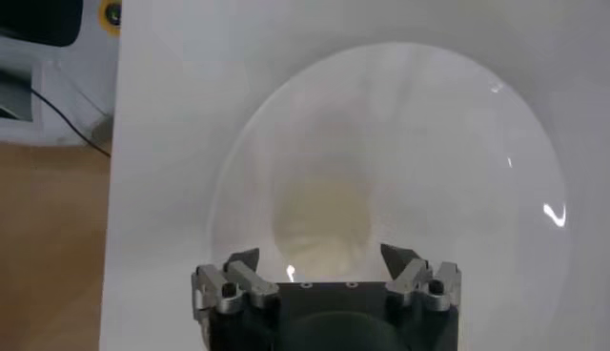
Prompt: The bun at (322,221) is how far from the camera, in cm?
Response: 26.3

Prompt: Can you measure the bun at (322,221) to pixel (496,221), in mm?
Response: 164

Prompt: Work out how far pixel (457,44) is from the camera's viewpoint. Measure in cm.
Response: 28.0

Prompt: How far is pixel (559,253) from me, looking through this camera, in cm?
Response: 28.9

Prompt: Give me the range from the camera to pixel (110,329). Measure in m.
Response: 0.244

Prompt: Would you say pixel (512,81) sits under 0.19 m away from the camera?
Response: no

